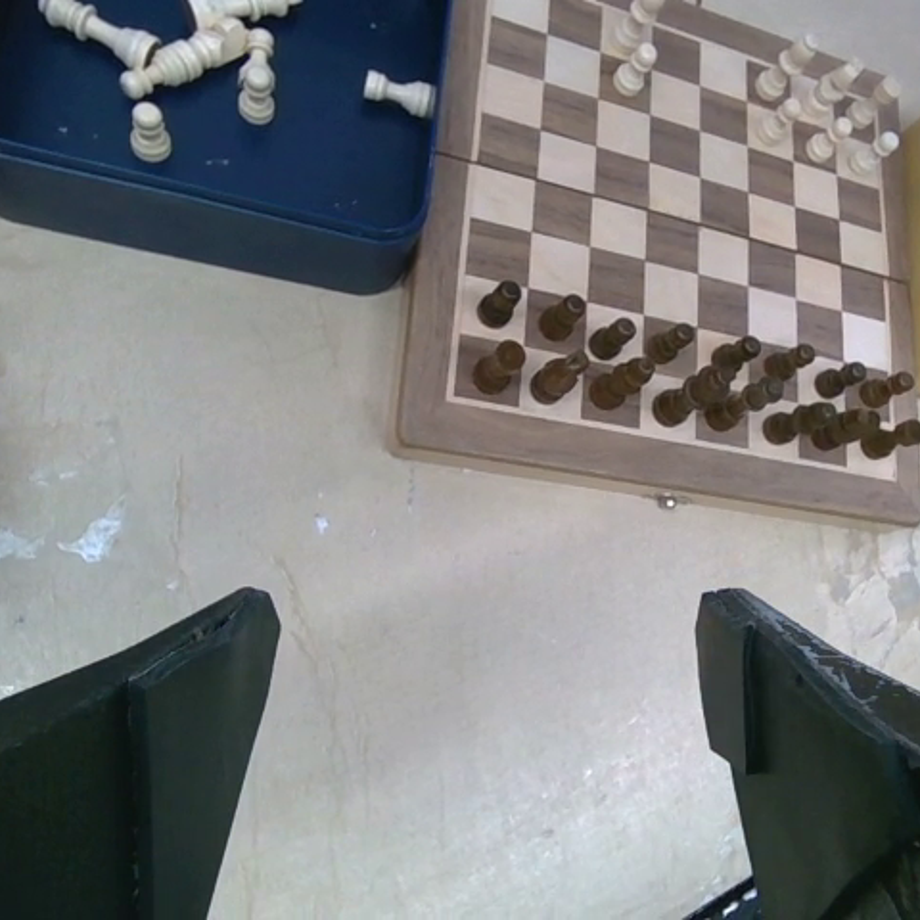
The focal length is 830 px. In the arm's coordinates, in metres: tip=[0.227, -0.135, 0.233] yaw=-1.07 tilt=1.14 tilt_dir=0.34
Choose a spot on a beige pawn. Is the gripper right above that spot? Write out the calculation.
Beige pawn: at (152, 142)
Going straight down, the gripper lands at: (340, 665)
Error right in the picture ≈ -0.100 m
Error up in the picture ≈ 0.217 m
Picture right, in the arm's axes = (cos(yaw), sin(yaw)) = (cos(-1.07), sin(-1.07)) = (0.480, -0.877)
Picture up, in the arm's axes = (-sin(yaw), cos(yaw)) = (0.877, 0.480)
Move = error right × picture right + error up × picture up = -0.100 × (0.480, -0.877) + 0.217 × (0.877, 0.480) = (0.142, 0.192) m
New position = tip + move = (0.227, -0.135) + (0.142, 0.192) = (0.369, 0.057) m
Length of the move = √(0.142² + 0.192²) = 0.239 m
Lined up (within 0.02 m)? 0.239 ≥ 0.02, so no
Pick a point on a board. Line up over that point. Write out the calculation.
Board: at (614, 200)
Going straight down, the gripper lands at: (340, 665)
Error right in the picture ≈ 0.116 m
Error up in the picture ≈ 0.232 m
Picture right, in the arm's axes = (cos(yaw), sin(yaw)) = (cos(-1.07), sin(-1.07)) = (0.480, -0.877)
Picture up, in the arm's axes = (-sin(yaw), cos(yaw)) = (0.877, 0.480)
Move = error right × picture right + error up × picture up = 0.116 × (0.480, -0.877) + 0.232 × (0.877, 0.480) = (0.259, 0.010) m
New position = tip + move = (0.227, -0.135) + (0.259, 0.010) = (0.486, -0.125) m
Length of the move = √(0.259² + 0.010²) = 0.259 m
Already lined up (within 0.02 m)? 0.259 ≥ 0.02, so no
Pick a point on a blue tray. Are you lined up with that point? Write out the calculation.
Blue tray: at (248, 215)
Going straight down, the gripper lands at: (340, 665)
Error right in the picture ≈ -0.056 m
Error up in the picture ≈ 0.169 m
Picture right, in the arm's axes = (cos(yaw), sin(yaw)) = (cos(-1.07), sin(-1.07)) = (0.480, -0.877)
Picture up, in the arm's axes = (-sin(yaw), cos(yaw)) = (0.877, 0.480)
Move = error right × picture right + error up × picture up = -0.056 × (0.480, -0.877) + 0.169 × (0.877, 0.480) = (0.121, 0.130) m
New position = tip + move = (0.227, -0.135) + (0.121, 0.130) = (0.348, -0.005) m
Length of the move = √(0.121² + 0.130²) = 0.178 m
Lined up (within 0.02 m)? 0.178 ≥ 0.02, so no
